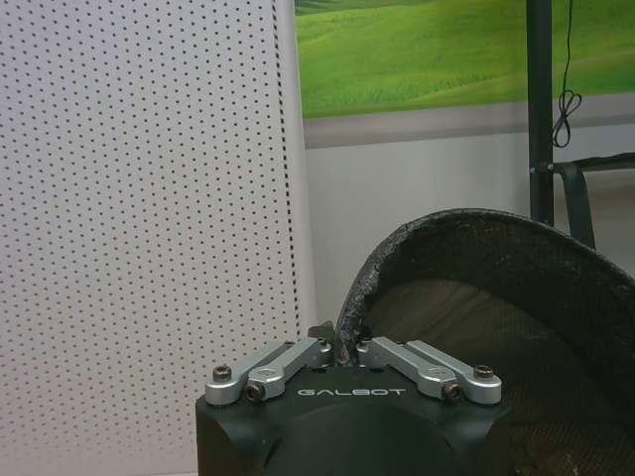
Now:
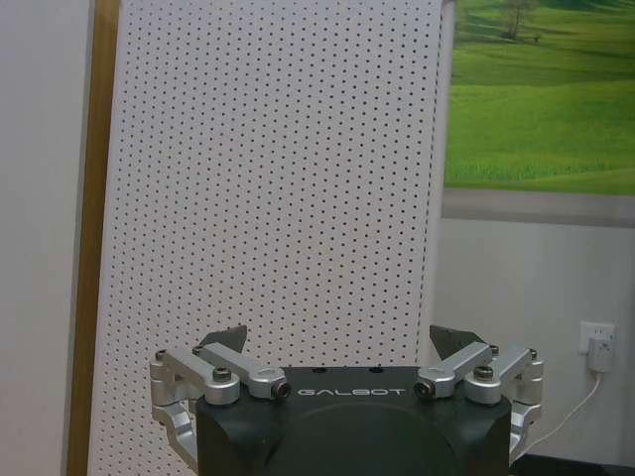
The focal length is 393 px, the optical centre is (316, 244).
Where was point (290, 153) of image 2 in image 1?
[136, 78]
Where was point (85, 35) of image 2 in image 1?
out of view
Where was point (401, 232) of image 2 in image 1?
[259, 143]
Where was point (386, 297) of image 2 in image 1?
[255, 208]
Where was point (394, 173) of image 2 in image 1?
[243, 85]
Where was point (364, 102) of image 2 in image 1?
[203, 16]
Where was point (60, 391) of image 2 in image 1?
out of view
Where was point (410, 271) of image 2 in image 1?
[274, 180]
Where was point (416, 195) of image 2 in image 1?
[268, 105]
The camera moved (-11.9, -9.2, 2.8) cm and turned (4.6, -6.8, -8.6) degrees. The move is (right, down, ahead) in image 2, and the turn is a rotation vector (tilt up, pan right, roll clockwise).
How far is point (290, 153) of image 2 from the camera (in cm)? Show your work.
Same point in image 1: (136, 78)
Lens distortion: small
Without the rotation = (136, 78) rotated by (-4.6, 6.8, 8.6) degrees = (216, 100)
Parallax in x = 216 - 290 = -74 px
Pixels from centre = 216 - 316 = -100 px
Depth = (focal length * move right - pixels from centre * move ahead) / parallax = (393 * (-11.9) - (-100) * 2.8) / (-74) = (-4676.7 - (-280)) / (-74) = -4396.7 / (-74) = 59.4 cm
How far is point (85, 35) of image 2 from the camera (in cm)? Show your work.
Same point in image 1: out of view, so can't triangulate
Depth by eye ≈ 68.1 cm
